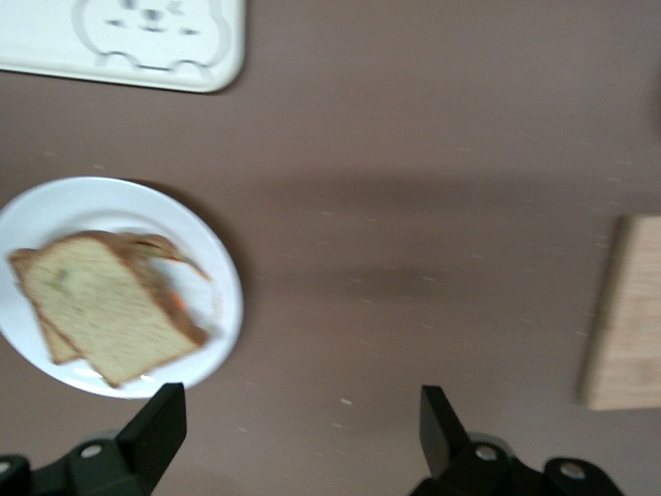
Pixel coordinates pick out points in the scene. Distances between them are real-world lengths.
the point at (338,72) ↔ the point at (216,360) distance	29.2 cm
which nearer the point at (500,222) vs the point at (338,72)	the point at (338,72)
the point at (496,470) range from camera	9.7 cm
depth at the point at (469,203)	38.8 cm
